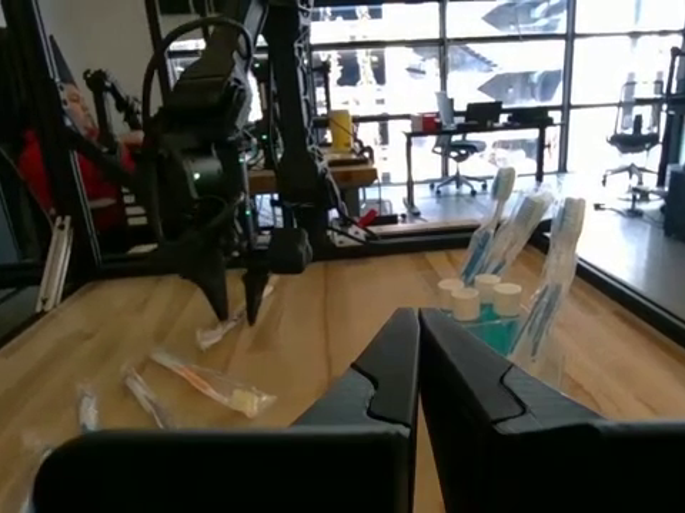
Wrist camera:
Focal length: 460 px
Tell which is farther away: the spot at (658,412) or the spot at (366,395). the spot at (658,412)
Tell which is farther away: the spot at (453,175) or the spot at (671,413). the spot at (453,175)
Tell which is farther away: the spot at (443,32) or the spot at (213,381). the spot at (443,32)
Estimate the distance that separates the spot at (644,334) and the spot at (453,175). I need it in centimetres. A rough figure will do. 372 centimetres
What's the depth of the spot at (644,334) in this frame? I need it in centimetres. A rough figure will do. 46 centimetres
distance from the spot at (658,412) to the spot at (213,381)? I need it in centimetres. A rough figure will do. 39 centimetres
